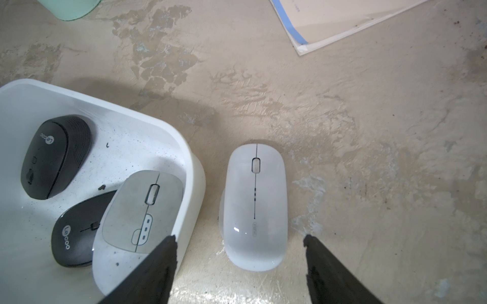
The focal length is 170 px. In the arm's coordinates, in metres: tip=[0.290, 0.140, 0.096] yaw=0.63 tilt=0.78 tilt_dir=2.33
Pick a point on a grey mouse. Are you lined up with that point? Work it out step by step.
Grey mouse: pixel (142, 208)
Going straight down, the gripper lands at: (249, 234)
Gap right in the picture ≈ -0.095 m
Gap up in the picture ≈ 0.019 m
Picture right, in the arm's axes = (cos(yaw), sin(yaw)) = (cos(0.63), sin(0.63)) = (0.808, 0.589)
Picture up, in the arm's axes = (-sin(yaw), cos(yaw)) = (-0.589, 0.808)
Move = gap right × picture right + gap up × picture up = -0.095 × (0.808, 0.589) + 0.019 × (-0.589, 0.808) = (-0.088, -0.041) m
Target = tip + move = (0.290, 0.140) + (-0.088, -0.041) = (0.202, 0.099) m
Distance to move = √((-0.088)² + (-0.041)²) = 0.097 m
Lined up (within 0.02 m)? 0.097 ≥ 0.02, so no
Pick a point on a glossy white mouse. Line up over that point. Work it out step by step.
Glossy white mouse: pixel (254, 200)
Going straight down, the gripper lands at: (249, 234)
Gap right in the picture ≈ 0.004 m
Gap up in the picture ≈ 0.026 m
Picture right, in the arm's axes = (cos(yaw), sin(yaw)) = (cos(0.63), sin(0.63)) = (0.808, 0.589)
Picture up, in the arm's axes = (-sin(yaw), cos(yaw)) = (-0.589, 0.808)
Move = gap right × picture right + gap up × picture up = 0.004 × (0.808, 0.589) + 0.026 × (-0.589, 0.808) = (-0.012, 0.023) m
Target = tip + move = (0.290, 0.140) + (-0.012, 0.023) = (0.278, 0.163) m
Distance to move = √((-0.012)² + 0.023²) = 0.026 m
Lined up before the move (within 0.02 m)? 0.026 ≥ 0.02, so no
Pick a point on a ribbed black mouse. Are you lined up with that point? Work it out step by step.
Ribbed black mouse: pixel (55, 155)
Going straight down, the gripper lands at: (249, 234)
Gap right in the picture ≈ -0.216 m
Gap up in the picture ≈ 0.071 m
Picture right, in the arm's axes = (cos(yaw), sin(yaw)) = (cos(0.63), sin(0.63)) = (0.808, 0.589)
Picture up, in the arm's axes = (-sin(yaw), cos(yaw)) = (-0.589, 0.808)
Move = gap right × picture right + gap up × picture up = -0.216 × (0.808, 0.589) + 0.071 × (-0.589, 0.808) = (-0.216, -0.070) m
Target = tip + move = (0.290, 0.140) + (-0.216, -0.070) = (0.074, 0.070) m
Distance to move = √((-0.216)² + (-0.070)²) = 0.227 m
Lined up (within 0.02 m)? 0.227 ≥ 0.02, so no
